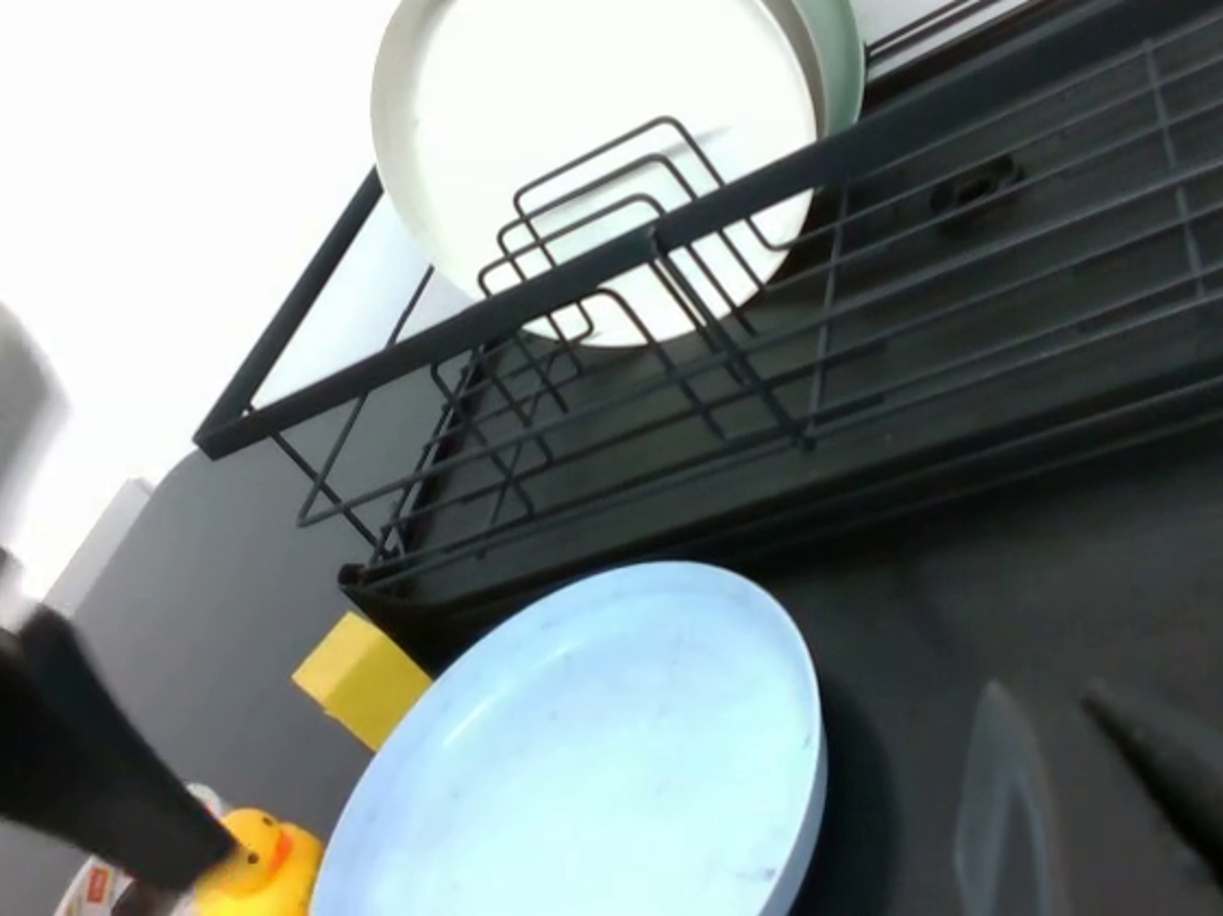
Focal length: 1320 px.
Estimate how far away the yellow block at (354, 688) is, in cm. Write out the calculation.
True span ≈ 3.6 cm
Endpoints: (331, 715), (393, 645)
Span in the image = √((393 - 331)² + (715 - 645)²) = 94 px
Depth = focal length · true span / span in the image = 1320 · 3.6 / 94 = 50.6 cm
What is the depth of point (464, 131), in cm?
56.6
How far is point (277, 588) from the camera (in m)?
0.654
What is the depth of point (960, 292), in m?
0.492
